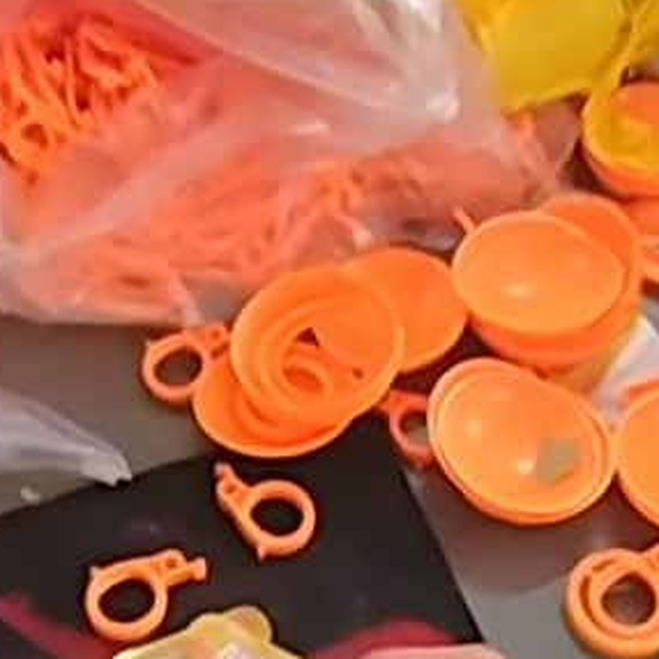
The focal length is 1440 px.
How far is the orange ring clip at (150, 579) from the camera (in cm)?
44.1
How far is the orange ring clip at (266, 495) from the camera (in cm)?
46.8
